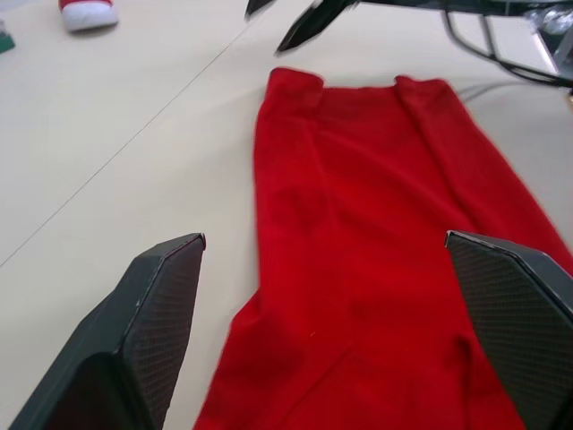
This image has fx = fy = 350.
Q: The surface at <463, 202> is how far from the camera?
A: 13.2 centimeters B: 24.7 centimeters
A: B
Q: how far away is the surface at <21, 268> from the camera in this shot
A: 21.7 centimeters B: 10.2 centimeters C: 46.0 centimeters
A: A
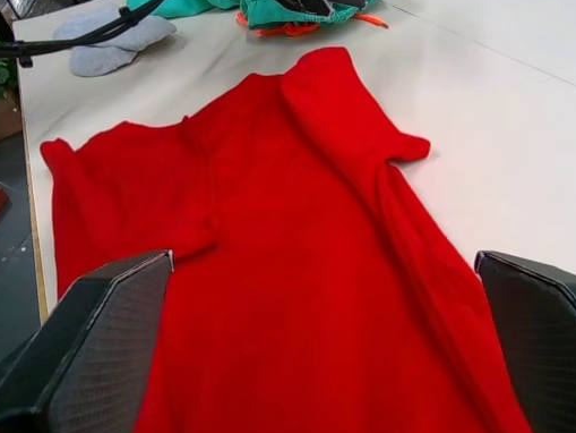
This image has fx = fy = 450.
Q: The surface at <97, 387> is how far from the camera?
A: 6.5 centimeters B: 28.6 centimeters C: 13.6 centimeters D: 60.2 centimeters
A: A
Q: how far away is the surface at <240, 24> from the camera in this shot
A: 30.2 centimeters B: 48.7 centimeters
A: B
